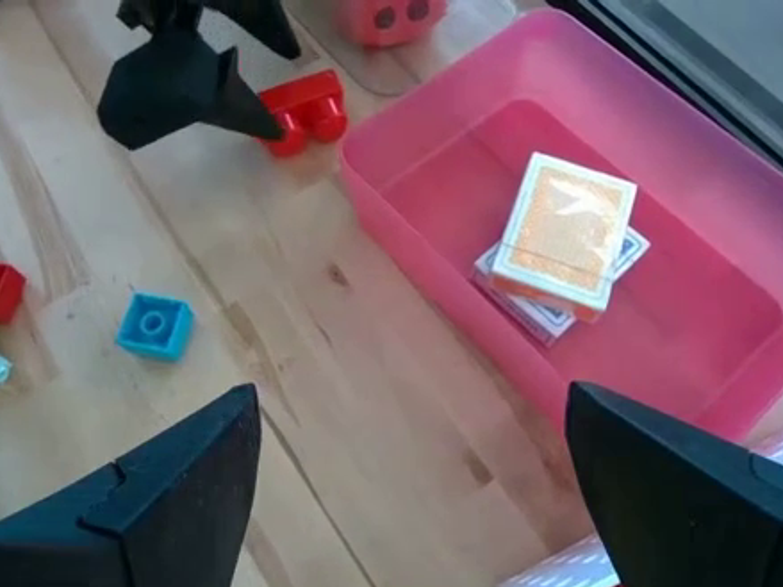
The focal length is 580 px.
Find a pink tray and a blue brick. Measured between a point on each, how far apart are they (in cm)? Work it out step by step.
Pink tray: pixel (757, 275), depth ≈ 36.5 cm
Blue brick: pixel (154, 330), depth ≈ 33.9 cm
Gap across the image ≈ 37.3 cm
Depth gap = 36.5 - 33.9 = 2.6 cm
Total distance = √(gap across the image² + depth gap²) = √(37.3² + 2.6²) = 37.4 cm
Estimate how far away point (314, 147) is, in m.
0.409
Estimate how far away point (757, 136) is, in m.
0.392
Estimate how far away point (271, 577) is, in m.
0.299
